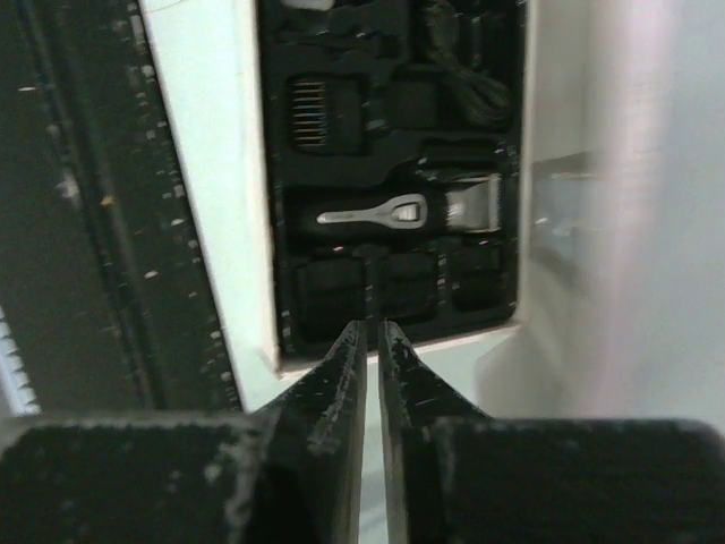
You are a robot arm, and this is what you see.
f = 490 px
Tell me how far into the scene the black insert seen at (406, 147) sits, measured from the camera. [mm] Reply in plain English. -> The black insert seen at (406, 147) appears at a camera distance of 337mm.
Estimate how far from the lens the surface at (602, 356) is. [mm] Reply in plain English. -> Seen from the camera, the surface at (602, 356) lies at a depth of 532mm.
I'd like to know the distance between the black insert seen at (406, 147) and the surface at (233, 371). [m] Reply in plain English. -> As the crow flies, the black insert seen at (406, 147) to the surface at (233, 371) is 0.204m.
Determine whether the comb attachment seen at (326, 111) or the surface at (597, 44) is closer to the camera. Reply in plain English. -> In the depth comparison of the comb attachment seen at (326, 111) and the surface at (597, 44), the closer one is the comb attachment seen at (326, 111).
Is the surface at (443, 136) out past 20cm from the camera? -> yes
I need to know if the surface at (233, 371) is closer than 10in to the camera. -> no
